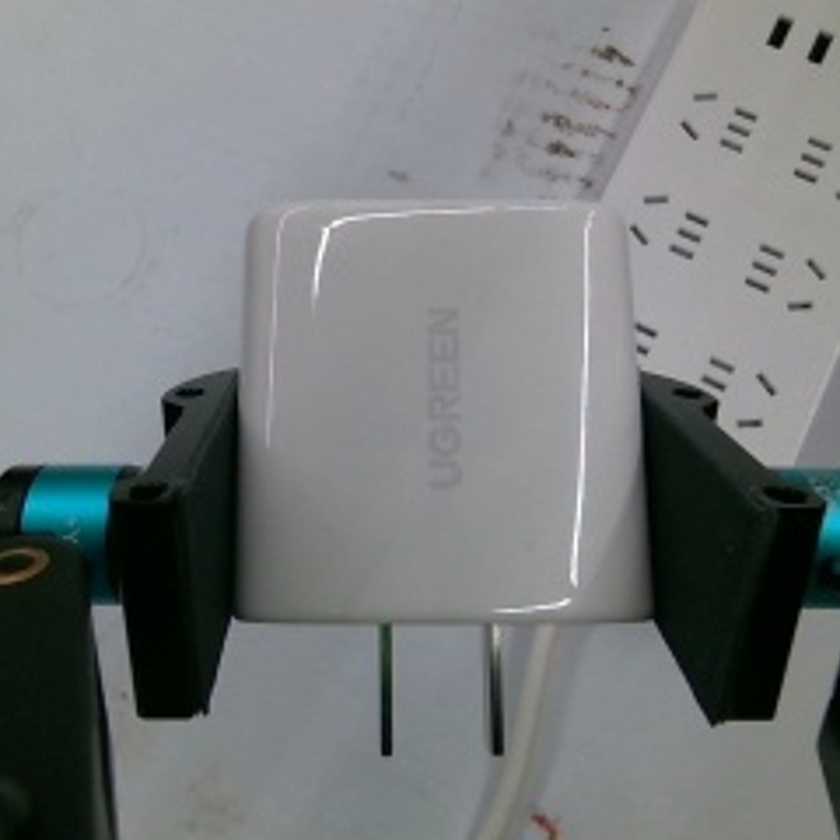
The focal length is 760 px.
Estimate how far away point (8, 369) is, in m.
0.277
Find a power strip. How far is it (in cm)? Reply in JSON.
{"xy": [768, 166], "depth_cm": 24.5}
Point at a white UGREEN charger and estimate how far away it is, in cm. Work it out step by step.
Position in the image: (442, 414)
Opposite edges: (442, 204), (442, 621)
Apparent size = 621 - 204 = 417 px
Physical size ~ 5.4 cm
Depth = focal length * physical size / apparent size = 760 * 5.4 / 417 = 9.8 cm
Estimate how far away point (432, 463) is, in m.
0.095
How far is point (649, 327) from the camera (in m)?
0.236
